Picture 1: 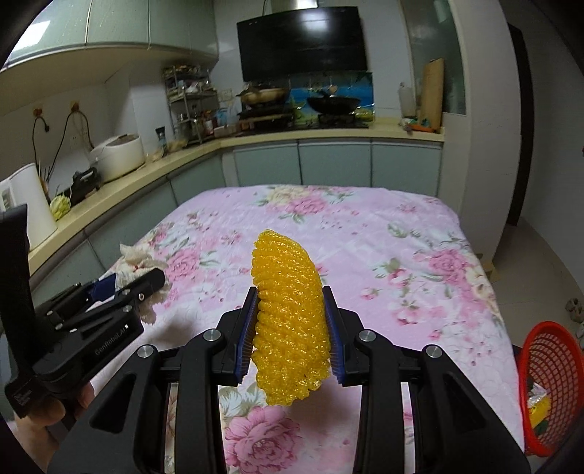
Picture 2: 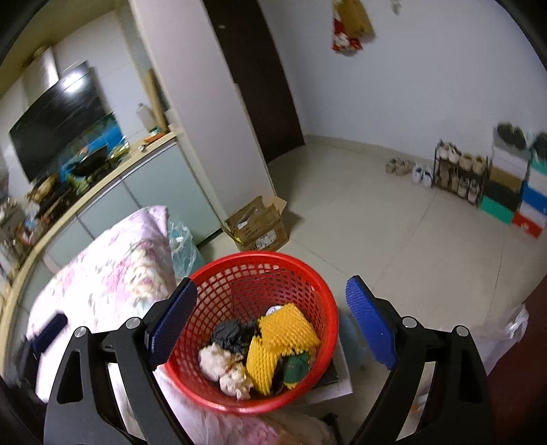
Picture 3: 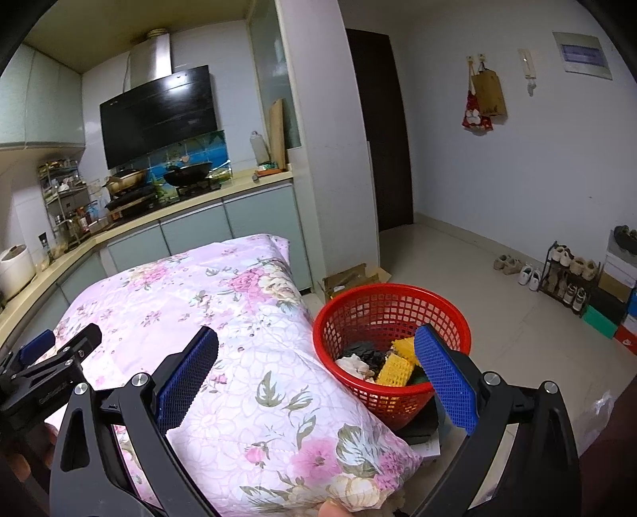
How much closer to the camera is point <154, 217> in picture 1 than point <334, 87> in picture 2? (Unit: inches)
31.7 inches

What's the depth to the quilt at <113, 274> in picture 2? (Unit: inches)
12.1 inches

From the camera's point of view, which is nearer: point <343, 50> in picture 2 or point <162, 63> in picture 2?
point <162, 63> in picture 2

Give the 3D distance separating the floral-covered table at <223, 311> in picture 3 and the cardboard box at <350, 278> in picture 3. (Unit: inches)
37.3 inches

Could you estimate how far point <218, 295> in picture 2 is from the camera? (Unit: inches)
11.3 inches

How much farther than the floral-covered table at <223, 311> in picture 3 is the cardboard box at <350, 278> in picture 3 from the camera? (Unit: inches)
35.1 inches

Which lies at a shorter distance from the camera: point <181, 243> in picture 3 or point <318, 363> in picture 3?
point <318, 363> in picture 3

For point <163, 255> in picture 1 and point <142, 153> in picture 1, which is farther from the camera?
point <142, 153> in picture 1

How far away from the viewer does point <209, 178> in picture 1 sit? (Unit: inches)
42.2 inches

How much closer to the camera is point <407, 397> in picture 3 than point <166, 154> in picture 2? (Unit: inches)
31.3 inches

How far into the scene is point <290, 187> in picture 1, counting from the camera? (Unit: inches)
21.4 inches

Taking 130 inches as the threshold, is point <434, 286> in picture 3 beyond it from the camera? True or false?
false

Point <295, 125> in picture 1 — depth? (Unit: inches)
47.4 inches

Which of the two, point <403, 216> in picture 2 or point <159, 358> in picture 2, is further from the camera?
point <403, 216> in picture 2

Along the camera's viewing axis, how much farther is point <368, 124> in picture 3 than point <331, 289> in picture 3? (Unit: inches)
26.3 inches

